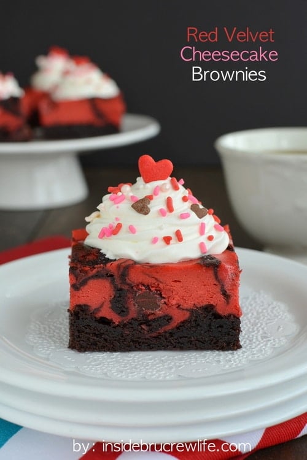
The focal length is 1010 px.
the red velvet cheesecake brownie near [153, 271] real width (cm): 5
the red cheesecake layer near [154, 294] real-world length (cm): 5
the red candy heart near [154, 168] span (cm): 1
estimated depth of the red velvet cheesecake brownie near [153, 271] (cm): 32
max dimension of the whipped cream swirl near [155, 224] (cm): 5
